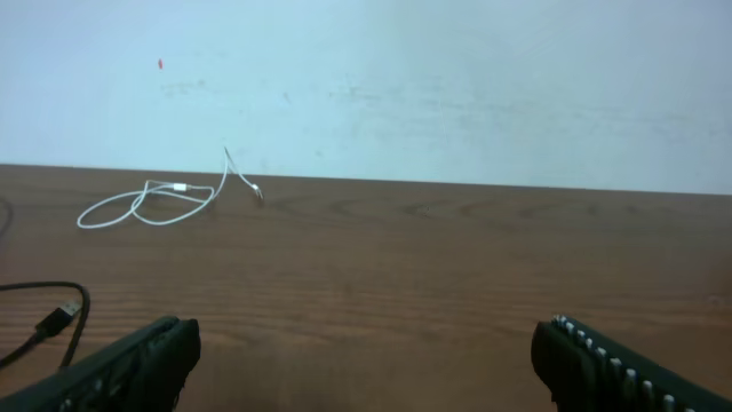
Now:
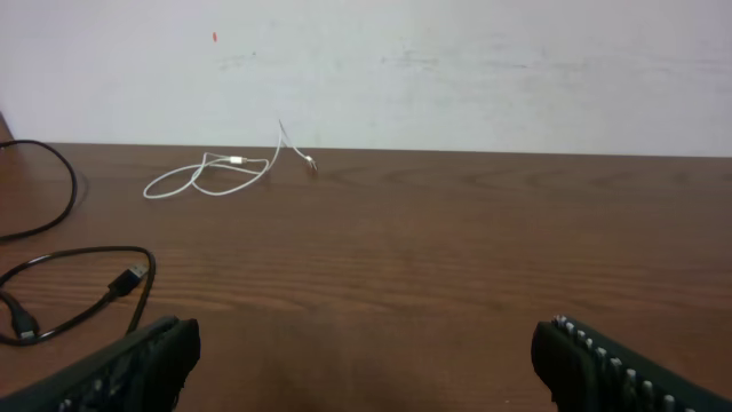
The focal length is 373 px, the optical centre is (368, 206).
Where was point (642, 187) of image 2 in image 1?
[560, 217]
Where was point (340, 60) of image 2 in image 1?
[287, 92]
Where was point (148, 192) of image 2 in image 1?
[82, 222]
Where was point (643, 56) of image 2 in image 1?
[560, 102]
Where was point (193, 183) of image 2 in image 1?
[134, 212]
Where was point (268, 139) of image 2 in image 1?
[214, 164]
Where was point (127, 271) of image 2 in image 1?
[58, 309]
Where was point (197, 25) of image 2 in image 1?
[142, 52]
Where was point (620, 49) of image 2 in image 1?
[541, 95]
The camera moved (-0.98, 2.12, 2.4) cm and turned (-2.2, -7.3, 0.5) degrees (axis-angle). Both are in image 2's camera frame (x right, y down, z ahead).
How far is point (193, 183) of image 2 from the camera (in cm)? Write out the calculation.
Match in image 1: (134, 212)
Lens distortion: small
Without the rotation = (134, 212) rotated by (2.2, 7.3, -0.5) degrees = (196, 199)
Disparity in y = 199 - 183 = 16 px
Pixels from centre = 199 - 206 = -7 px
Depth = (focal length * move down - pixels from centre * move ahead) / disparity = (373 * 2.12 - (-7) * 2.4) / 16 = (790.76 - (-16.8)) / 16 = 807.56 / 16 = 50.5 cm
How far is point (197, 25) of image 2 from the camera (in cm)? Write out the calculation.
Match in image 1: (142, 52)
Lens distortion: small
Without the rotation = (142, 52) rotated by (2.2, 7.3, -0.5) degrees = (198, 47)
Disparity in y = 47 - 25 = 22 px
Pixels from centre = 47 - 206 = -159 px
Depth = (focal length * move down - pixels from centre * move ahead) / disparity = (373 * 2.12 - (-159) * 2.4) / 22 = (790.76 - (-381.6)) / 22 = 1172.36 / 22 = 53.3 cm
